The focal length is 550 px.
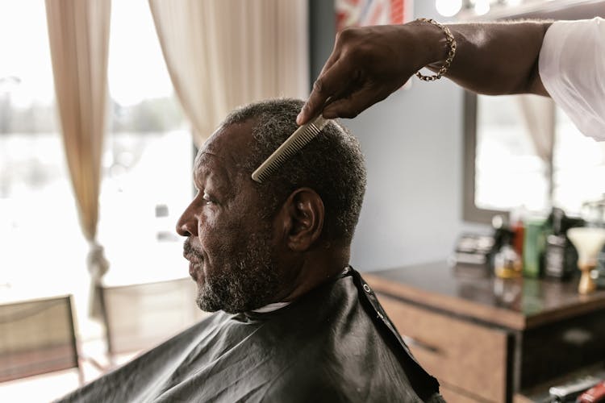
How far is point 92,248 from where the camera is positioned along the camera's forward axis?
9.96ft

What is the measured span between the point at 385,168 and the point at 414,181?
0.24 meters

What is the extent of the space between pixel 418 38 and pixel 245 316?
71 centimetres

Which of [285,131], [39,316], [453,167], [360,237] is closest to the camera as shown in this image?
[285,131]

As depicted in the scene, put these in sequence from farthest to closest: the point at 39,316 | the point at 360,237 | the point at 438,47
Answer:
the point at 360,237
the point at 39,316
the point at 438,47

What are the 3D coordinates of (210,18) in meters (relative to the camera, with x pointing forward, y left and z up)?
(3.38, 0.56, 1.12)

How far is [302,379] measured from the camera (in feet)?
3.00

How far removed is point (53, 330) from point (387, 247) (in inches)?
71.9

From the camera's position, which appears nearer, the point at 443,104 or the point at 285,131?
the point at 285,131

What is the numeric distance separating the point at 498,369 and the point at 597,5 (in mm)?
1404

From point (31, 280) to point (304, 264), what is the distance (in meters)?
2.41

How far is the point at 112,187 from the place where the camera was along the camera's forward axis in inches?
127

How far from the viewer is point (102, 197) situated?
3186 millimetres

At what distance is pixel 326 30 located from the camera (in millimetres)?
3646

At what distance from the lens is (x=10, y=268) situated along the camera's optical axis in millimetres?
2951

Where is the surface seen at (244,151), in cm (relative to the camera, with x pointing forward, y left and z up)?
(107, 11, 10)

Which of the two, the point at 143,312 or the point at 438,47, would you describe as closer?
the point at 438,47

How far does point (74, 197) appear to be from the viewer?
9.71 feet

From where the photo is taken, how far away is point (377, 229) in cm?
331

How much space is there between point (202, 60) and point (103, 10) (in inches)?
24.3

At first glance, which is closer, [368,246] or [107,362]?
[107,362]

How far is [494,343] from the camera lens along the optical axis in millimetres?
1698

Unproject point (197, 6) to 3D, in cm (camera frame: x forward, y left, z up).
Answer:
(333, 63, 118)
